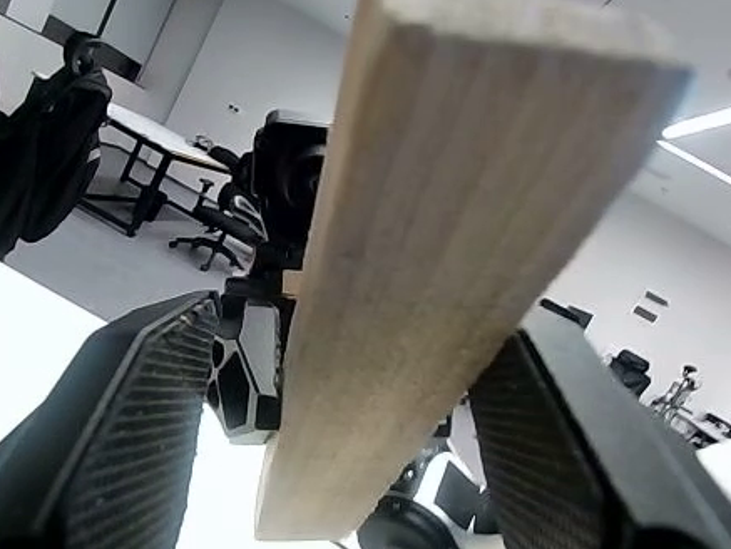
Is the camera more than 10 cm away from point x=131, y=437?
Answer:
No.
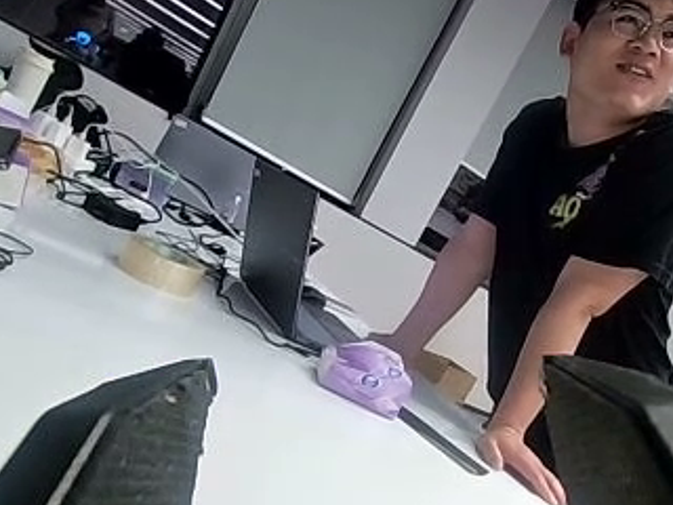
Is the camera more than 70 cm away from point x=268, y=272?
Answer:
Yes.
